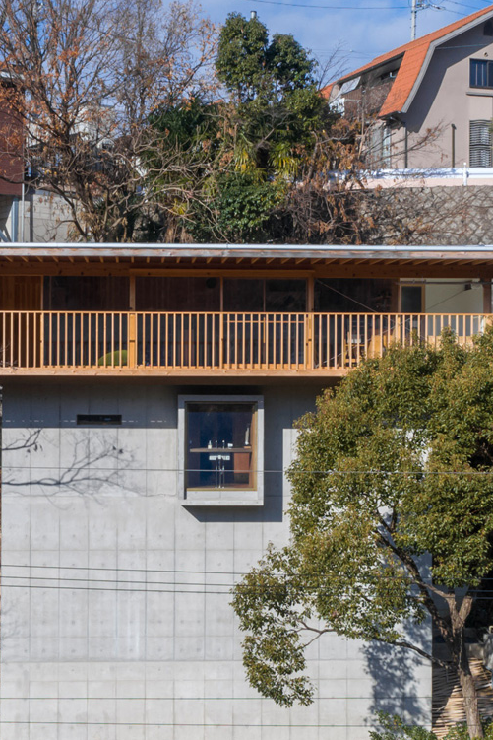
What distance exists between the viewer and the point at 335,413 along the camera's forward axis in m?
13.8

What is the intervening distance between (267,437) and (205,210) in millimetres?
9118

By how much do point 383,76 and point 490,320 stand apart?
22540mm

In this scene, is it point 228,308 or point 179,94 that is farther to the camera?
point 179,94

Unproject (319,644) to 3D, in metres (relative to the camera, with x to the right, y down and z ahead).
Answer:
(1.24, 4.69, 16.35)

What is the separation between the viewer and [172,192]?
2415cm

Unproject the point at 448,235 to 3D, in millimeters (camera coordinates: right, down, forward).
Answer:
(5580, -3708, 26522)

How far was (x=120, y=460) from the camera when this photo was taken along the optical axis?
1635cm

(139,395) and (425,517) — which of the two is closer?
(425,517)

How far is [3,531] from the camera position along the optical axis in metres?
16.1

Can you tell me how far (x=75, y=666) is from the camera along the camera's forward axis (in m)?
16.2

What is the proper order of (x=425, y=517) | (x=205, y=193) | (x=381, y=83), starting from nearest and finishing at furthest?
(x=425, y=517) → (x=205, y=193) → (x=381, y=83)

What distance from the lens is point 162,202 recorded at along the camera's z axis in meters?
24.4

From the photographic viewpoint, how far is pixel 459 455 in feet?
42.3

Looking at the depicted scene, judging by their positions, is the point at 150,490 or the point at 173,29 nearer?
the point at 150,490

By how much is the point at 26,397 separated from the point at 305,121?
521 inches

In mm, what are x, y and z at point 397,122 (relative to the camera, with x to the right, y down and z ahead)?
(5240, -8607, 33297)

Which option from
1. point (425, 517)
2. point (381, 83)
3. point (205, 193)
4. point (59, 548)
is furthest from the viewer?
point (381, 83)

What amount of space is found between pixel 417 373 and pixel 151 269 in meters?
5.42

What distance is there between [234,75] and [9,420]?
14365mm

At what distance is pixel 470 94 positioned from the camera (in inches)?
1348

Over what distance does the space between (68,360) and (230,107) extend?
1102cm

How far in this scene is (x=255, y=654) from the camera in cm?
1476
